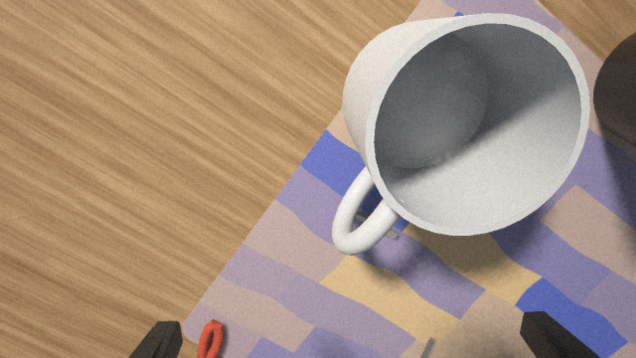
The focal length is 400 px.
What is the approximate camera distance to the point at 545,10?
19.8 centimetres

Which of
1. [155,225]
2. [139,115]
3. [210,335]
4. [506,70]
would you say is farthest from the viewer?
[210,335]

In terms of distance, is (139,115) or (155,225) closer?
(139,115)

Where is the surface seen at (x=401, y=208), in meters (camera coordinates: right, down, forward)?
(0.031, 0.011, 0.147)

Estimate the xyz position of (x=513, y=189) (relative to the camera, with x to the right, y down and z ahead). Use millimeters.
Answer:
(80, 4, 163)

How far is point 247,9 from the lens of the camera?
19.3 centimetres

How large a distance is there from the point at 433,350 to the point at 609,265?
0.124m

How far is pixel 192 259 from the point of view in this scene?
0.238 m

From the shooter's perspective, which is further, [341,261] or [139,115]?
[341,261]

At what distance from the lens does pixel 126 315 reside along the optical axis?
0.819 ft

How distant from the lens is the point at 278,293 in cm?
24.8

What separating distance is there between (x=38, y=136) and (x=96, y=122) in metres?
0.032

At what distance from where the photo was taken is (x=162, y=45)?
0.644 feet

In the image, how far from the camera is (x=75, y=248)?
0.761ft

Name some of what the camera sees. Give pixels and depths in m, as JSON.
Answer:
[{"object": "mug", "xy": [460, 125], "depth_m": 0.213}]

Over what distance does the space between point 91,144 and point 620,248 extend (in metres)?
0.318

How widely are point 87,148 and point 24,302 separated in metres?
0.112

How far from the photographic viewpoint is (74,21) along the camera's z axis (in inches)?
7.51
